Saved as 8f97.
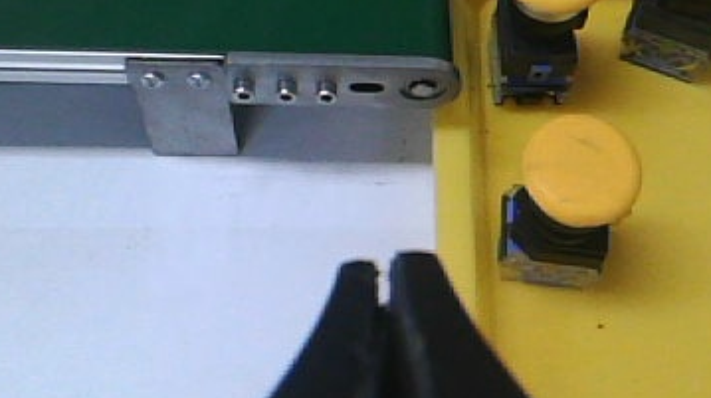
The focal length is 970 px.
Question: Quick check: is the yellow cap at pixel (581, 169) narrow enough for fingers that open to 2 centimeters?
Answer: no

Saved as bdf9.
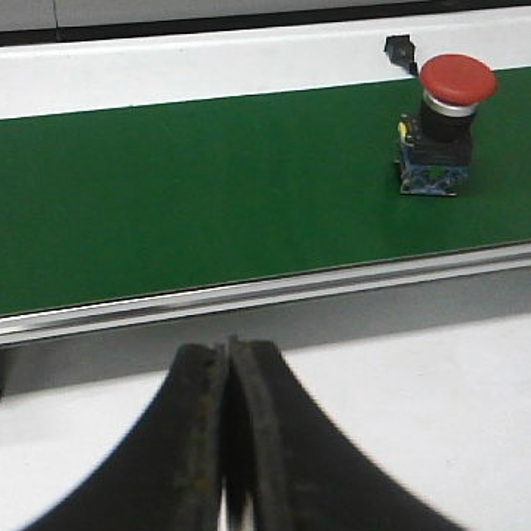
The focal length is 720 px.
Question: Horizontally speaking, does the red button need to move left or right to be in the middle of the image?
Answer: left

